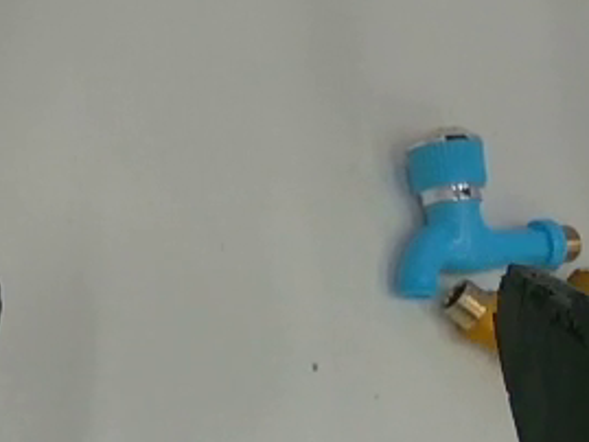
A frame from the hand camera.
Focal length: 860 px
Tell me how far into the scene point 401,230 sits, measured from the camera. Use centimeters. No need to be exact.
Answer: 43 cm
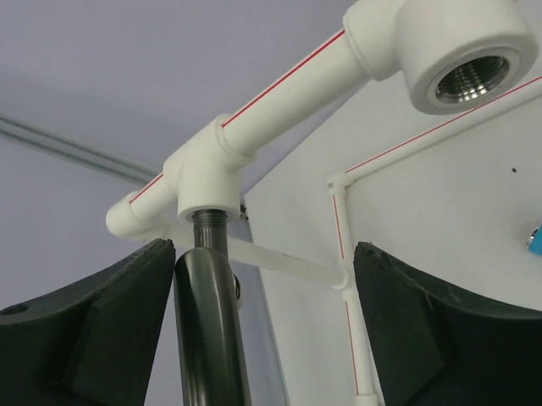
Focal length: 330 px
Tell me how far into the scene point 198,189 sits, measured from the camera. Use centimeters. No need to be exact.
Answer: 19 cm
